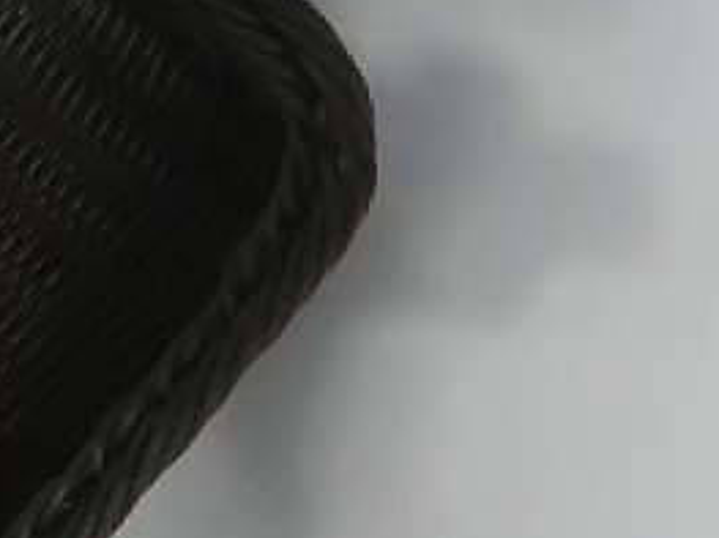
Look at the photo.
i need the depth for the spot at (77, 230)
Measure in m. Answer: 0.362
Between the spot at (416, 178) and the spot at (671, 233), what's the distance? Measure in m. Answer: 0.063
Say the depth of the spot at (641, 9). Measure in m. Answer: 0.323
What's the depth of the spot at (416, 178) in this frame? Measure in m. Answer: 0.339
What's the spatial distance between the spot at (77, 230) and the spot at (567, 165)? Measure in m. Answer: 0.129
Tell me how far into the scene the spot at (671, 233) sits, measured from the camera. Measure in m. Answer: 0.318
